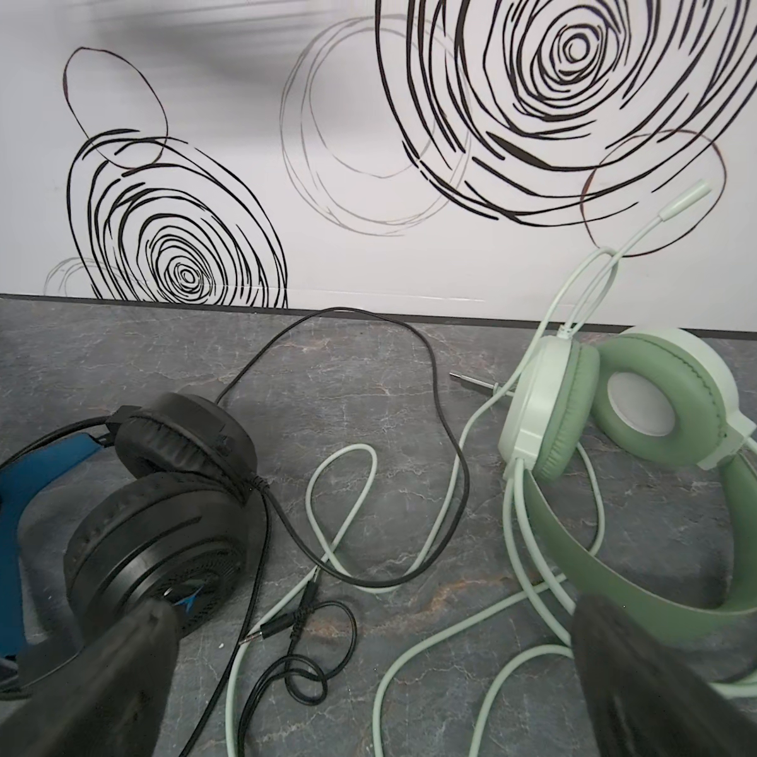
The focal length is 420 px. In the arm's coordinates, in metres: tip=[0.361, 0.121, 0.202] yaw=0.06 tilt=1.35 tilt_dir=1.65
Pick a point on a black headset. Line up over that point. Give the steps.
Black headset: at (169, 537)
Where the gripper would land: below the image
Offset right in the image ≈ -0.116 m
Offset up in the image ≈ 0.083 m
Image right, in the arm's axes = (cos(yaw), sin(yaw)) = (cos(0.06), sin(0.06)) = (0.998, 0.060)
Image up, in the arm's axes = (-sin(yaw), cos(yaw)) = (-0.060, 0.998)
Move = offset right × image right + offset up × image up = -0.116 × (0.998, 0.060) + 0.083 × (-0.060, 0.998) = (-0.121, 0.076) m
Target = tip + move = (0.361, 0.121) + (-0.121, 0.076) = (0.240, 0.197) m
Distance to move = √((-0.121)² + 0.076²) = 0.143 m
Lined up already (within 0.02 m)? 0.143 ≥ 0.02, so no
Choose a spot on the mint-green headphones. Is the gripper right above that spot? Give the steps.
Mint-green headphones: at (653, 385)
Where the gripper would land: below the image
Offset right in the image ≈ 0.195 m
Offset up in the image ≈ 0.188 m
Image right, in the arm's axes = (cos(yaw), sin(yaw)) = (cos(0.06), sin(0.06)) = (0.998, 0.060)
Image up, in the arm's axes = (-sin(yaw), cos(yaw)) = (-0.060, 0.998)
Move = offset right × image right + offset up × image up = 0.195 × (0.998, 0.060) + 0.188 × (-0.060, 0.998) = (0.183, 0.199) m
Target = tip + move = (0.361, 0.121) + (0.183, 0.199) = (0.544, 0.320) m
Distance to move = √(0.183² + 0.199²) = 0.270 m
Lined up (within 0.02 m)? 0.270 ≥ 0.02, so no
